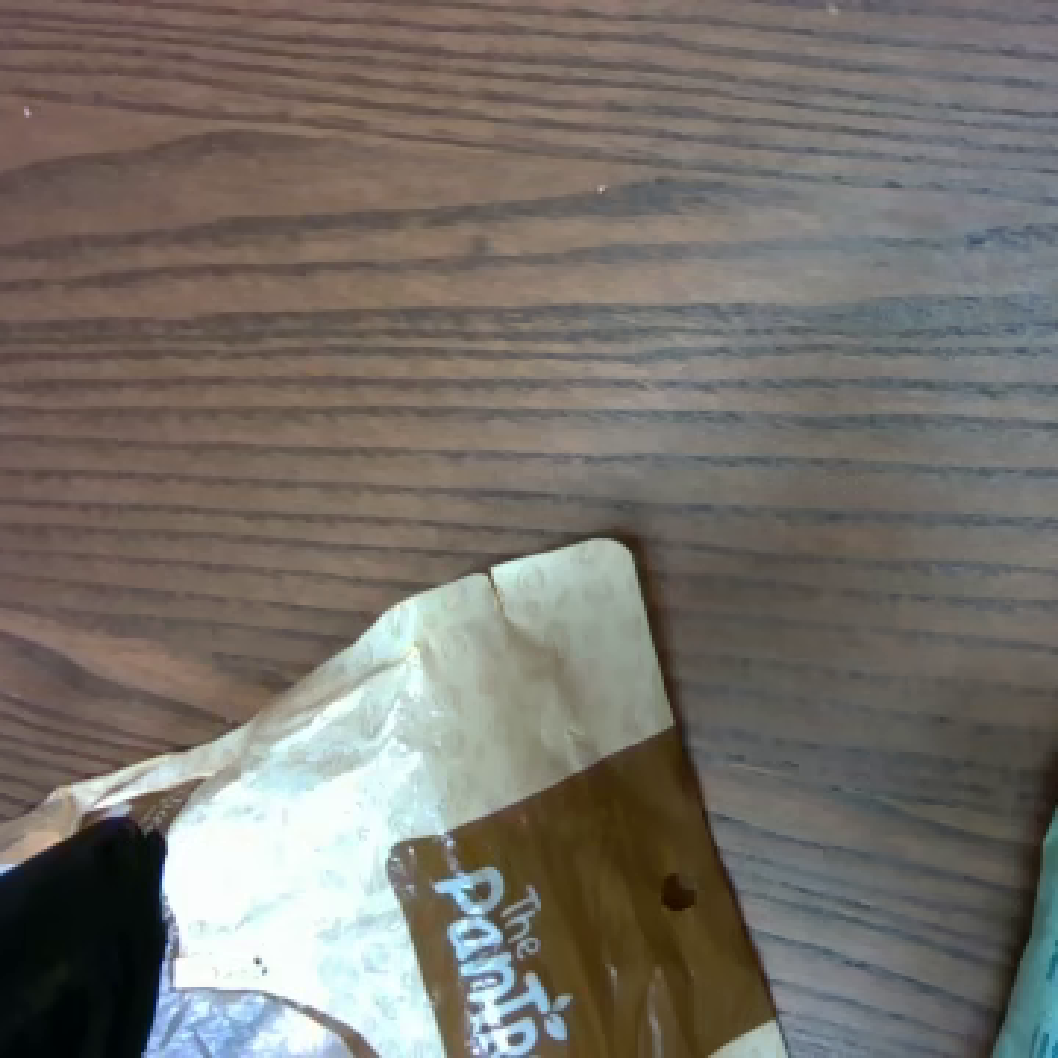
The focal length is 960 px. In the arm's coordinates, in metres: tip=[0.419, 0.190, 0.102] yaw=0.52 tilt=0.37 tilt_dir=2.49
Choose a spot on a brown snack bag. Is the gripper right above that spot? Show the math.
Brown snack bag: pixel (451, 897)
Spot straight below the gripper: (749, 646)
Error right in the image ≈ -0.053 m
Error up in the image ≈ -0.044 m
Image right, in the arm's axes = (cos(yaw), sin(yaw)) = (cos(0.52), sin(0.52)) = (0.868, 0.497)
Image up, in the arm's axes = (-sin(yaw), cos(yaw)) = (-0.497, 0.868)
Move = error right × image right + error up × image up = -0.053 × (0.868, 0.497) + (-0.044) × (-0.497, 0.868) = (-0.024, -0.065) m
New position = tip + move = (0.419, 0.190) + (-0.024, -0.065) = (0.395, 0.125) m
Length of the move = √((-0.024)² + (-0.065)²) = 0.069 m
Lined up (within 0.02 m)? 0.069 ≥ 0.02, so no
